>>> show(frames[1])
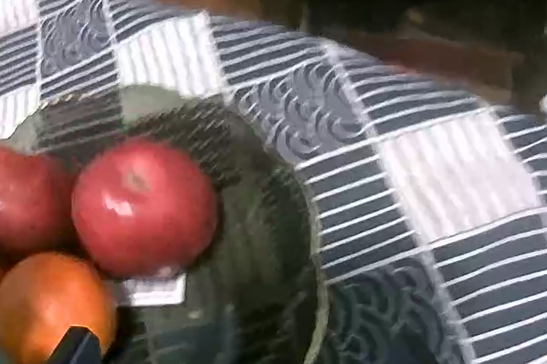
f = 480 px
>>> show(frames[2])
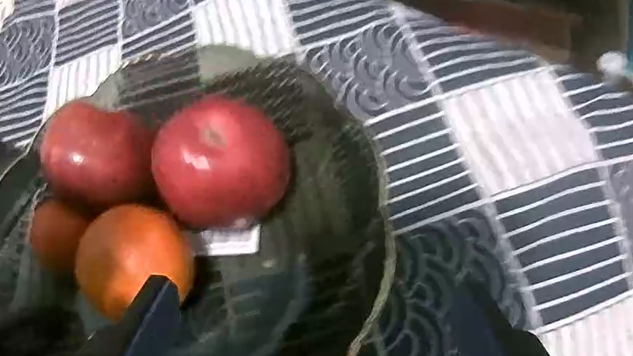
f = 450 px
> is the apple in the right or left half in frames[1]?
Left.
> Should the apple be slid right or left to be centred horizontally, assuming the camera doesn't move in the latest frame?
Right.
